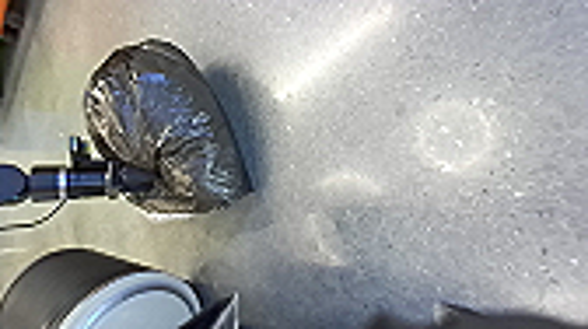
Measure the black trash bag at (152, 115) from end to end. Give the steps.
Actual size ≈ 30.0 cm
Edge pixels: (119, 49), (200, 212)
Size in pixels = √((200 - 119)² + (212 - 49)²) = 182 px
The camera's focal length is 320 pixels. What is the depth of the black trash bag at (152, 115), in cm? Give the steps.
Depth = focal length × actual size / size in pixels = 320 × 30.0 / 182 = 52.7 cm
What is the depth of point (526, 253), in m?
0.339
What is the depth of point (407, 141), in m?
0.416
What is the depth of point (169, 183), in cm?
52.7
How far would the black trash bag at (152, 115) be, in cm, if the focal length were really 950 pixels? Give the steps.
Depth = focal length × actual size / size in pixels = 950 × 30.0 / 182 = 156.6 cm
